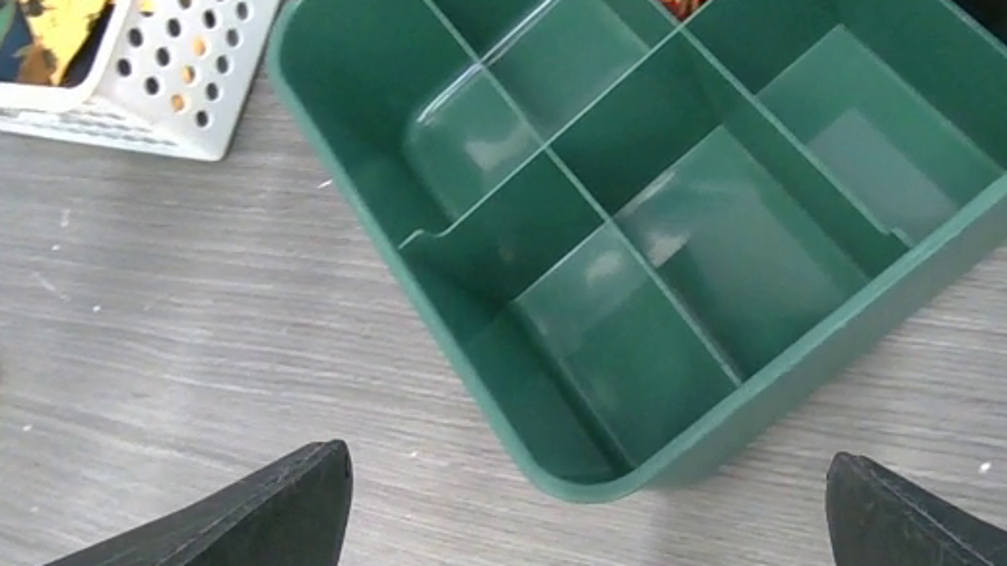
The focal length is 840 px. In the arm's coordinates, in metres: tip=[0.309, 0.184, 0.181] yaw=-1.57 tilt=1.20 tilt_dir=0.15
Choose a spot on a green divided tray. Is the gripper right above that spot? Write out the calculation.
Green divided tray: at (670, 200)
Where the gripper would land: (758, 547)
Gap right in the picture ≈ -0.027 m
Gap up in the picture ≈ 0.138 m
Picture right, in the arm's axes = (cos(yaw), sin(yaw)) = (cos(-1.57), sin(-1.57)) = (0.001, -1.000)
Picture up, in the arm's axes = (-sin(yaw), cos(yaw)) = (1.000, 0.001)
Move = gap right · picture right + gap up · picture up = -0.027 · (0.001, -1.000) + 0.138 · (1.000, 0.001) = (0.138, 0.027) m
New position = tip + move = (0.309, 0.184) + (0.138, 0.027) = (0.447, 0.211) m
Length of the move = √(0.138² + 0.027²) = 0.141 m
Lined up (within 0.02 m)? 0.141 ≥ 0.02, so no
